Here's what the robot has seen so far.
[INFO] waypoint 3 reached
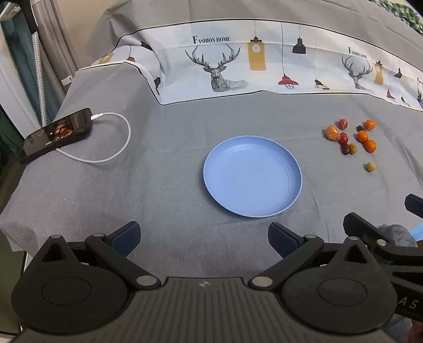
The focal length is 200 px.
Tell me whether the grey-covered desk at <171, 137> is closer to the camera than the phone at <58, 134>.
No

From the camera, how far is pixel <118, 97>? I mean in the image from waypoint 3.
37.3 cm

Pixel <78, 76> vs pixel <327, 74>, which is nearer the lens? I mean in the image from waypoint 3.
Pixel <78, 76>

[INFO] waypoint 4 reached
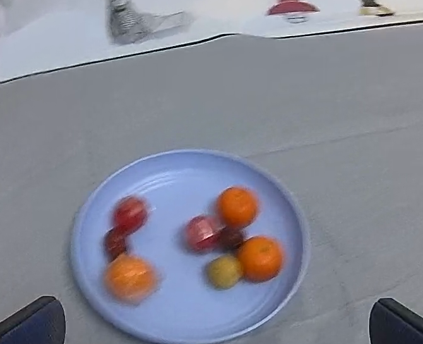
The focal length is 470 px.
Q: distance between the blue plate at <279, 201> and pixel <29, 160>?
26.5 cm

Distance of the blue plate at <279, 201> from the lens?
42.5 cm

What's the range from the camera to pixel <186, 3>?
66.4 cm

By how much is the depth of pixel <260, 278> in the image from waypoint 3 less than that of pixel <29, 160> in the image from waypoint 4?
41.7 cm

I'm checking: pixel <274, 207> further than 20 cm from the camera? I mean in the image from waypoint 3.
Yes

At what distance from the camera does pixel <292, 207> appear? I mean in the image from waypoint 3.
35.1 cm

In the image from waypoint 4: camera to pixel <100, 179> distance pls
46.4 cm

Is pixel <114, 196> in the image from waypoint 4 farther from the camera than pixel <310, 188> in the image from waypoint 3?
Yes

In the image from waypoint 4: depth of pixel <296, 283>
36.6 cm

